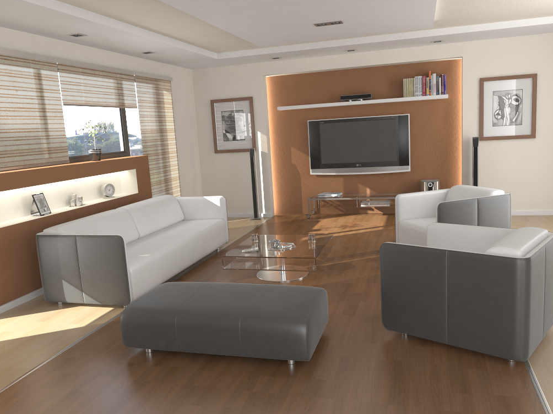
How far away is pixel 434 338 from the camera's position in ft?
10.2

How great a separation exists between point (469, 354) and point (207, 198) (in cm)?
387

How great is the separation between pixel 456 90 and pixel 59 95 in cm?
544

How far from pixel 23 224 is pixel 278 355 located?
295 cm

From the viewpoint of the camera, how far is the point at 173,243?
192 inches

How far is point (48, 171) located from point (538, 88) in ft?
20.8

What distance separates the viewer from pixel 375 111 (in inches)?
302

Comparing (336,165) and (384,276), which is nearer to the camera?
(384,276)

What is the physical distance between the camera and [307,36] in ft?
19.1

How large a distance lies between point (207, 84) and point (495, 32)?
436 cm

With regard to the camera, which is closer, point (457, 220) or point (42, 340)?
point (42, 340)

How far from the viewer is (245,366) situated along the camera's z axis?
3.03 metres

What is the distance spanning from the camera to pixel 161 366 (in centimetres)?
310

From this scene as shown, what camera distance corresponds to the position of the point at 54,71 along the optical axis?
506 cm

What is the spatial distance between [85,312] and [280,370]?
6.72ft

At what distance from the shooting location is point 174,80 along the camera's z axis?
757 centimetres

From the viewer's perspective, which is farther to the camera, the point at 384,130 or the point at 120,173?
the point at 384,130

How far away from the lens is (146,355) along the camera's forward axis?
3.27m

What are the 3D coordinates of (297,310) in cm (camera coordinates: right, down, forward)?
(13, 64, 299)

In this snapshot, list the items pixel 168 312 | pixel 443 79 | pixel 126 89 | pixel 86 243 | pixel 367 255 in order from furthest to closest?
pixel 443 79 → pixel 126 89 → pixel 367 255 → pixel 86 243 → pixel 168 312

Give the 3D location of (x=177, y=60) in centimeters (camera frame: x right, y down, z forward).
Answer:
(-144, -212, 709)

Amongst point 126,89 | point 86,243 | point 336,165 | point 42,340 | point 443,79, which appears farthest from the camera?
point 336,165

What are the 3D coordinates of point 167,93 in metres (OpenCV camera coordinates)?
(-1.63, -1.70, 7.32)
